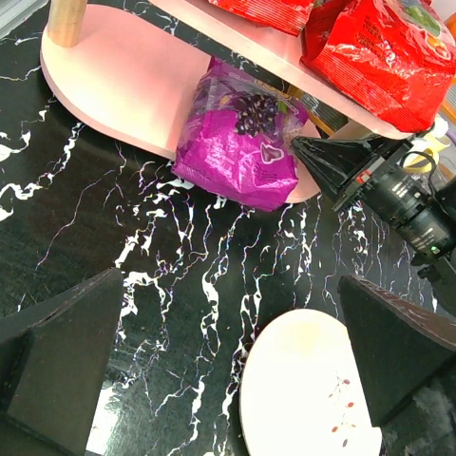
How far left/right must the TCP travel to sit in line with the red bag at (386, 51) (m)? From here, 0.112 metres to the right.
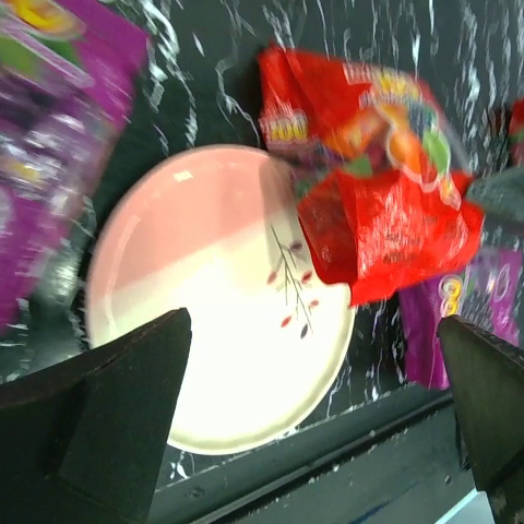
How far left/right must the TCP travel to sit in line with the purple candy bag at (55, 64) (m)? From here, 0.104 metres to the left.
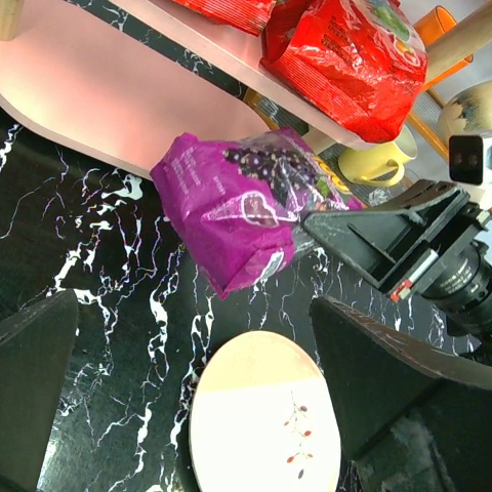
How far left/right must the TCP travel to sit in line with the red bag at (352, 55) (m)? From here, 0.106 metres to the right.
